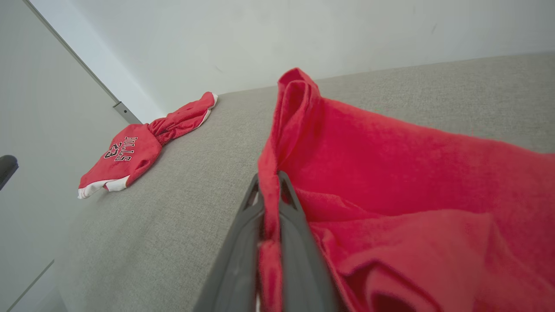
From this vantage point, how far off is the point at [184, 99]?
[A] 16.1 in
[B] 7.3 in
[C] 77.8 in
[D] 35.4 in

[D] 35.4 in

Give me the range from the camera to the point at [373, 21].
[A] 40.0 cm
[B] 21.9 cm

[A] 40.0 cm

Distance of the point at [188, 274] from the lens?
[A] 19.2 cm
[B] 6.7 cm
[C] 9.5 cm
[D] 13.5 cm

[A] 19.2 cm

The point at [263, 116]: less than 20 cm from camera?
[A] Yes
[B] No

[B] No

